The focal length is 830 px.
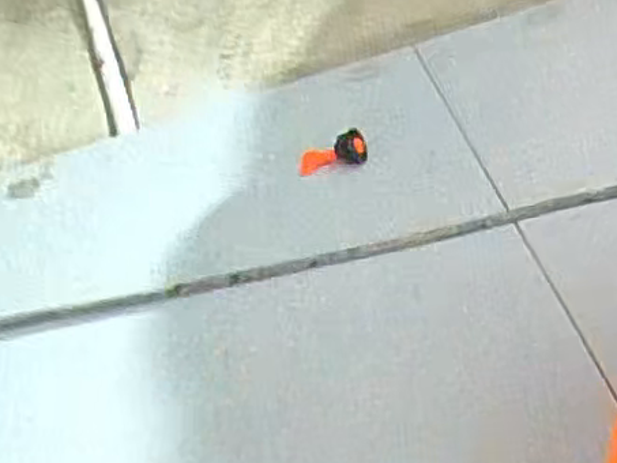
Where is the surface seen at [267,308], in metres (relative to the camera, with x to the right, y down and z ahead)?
(-0.027, 0.061, 0.722)

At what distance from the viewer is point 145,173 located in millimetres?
893

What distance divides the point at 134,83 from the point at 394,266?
488 mm

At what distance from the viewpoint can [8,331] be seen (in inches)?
30.04

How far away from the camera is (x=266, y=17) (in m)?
1.310

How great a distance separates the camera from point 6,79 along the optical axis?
1.249 m

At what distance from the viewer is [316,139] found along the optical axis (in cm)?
84.3

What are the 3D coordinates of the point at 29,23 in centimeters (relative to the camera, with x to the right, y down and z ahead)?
(-37.0, -29.6, 129.0)

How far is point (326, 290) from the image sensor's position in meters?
0.719

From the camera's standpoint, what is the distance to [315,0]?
52.45 inches

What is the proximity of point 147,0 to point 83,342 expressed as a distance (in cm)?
66.0

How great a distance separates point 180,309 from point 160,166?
0.691ft

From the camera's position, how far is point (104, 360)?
0.717 m

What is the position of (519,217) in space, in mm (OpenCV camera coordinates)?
(182, -12, 701)

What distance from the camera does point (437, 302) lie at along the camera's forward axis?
2.299ft

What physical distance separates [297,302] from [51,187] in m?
0.305
